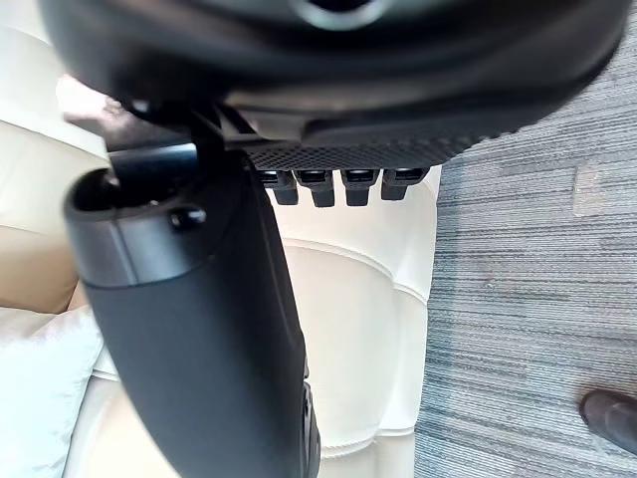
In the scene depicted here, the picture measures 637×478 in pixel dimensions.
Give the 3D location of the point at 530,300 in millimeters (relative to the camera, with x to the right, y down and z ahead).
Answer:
(389, 107, 570)

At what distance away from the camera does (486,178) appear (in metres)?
0.65

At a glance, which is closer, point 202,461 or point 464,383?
point 202,461

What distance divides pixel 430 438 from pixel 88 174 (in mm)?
745

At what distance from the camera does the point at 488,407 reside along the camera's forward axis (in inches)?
22.68

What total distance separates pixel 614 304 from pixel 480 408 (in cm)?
30.3

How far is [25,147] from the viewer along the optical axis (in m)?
0.56

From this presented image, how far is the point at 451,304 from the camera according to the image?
632 millimetres

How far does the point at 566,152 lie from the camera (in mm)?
596

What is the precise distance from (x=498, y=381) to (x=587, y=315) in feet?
0.65

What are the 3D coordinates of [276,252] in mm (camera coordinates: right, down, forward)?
(-11, 2, 67)

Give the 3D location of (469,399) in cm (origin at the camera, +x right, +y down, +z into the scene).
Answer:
(28.4, 30.9, 59.4)

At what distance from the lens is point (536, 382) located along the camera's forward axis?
54.4 centimetres

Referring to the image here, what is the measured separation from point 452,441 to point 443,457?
0.04 metres

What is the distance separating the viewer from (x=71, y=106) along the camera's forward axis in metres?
0.05

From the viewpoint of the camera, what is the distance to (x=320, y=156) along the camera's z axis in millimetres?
75

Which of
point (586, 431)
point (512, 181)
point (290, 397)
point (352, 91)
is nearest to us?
point (352, 91)

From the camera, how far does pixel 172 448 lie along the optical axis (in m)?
0.06

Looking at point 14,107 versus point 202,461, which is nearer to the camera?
point 202,461

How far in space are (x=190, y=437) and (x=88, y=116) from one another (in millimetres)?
62

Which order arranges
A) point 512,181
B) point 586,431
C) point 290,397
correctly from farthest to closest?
point 512,181 > point 586,431 > point 290,397

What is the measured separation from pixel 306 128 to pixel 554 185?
711 millimetres

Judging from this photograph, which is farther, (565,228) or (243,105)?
(565,228)
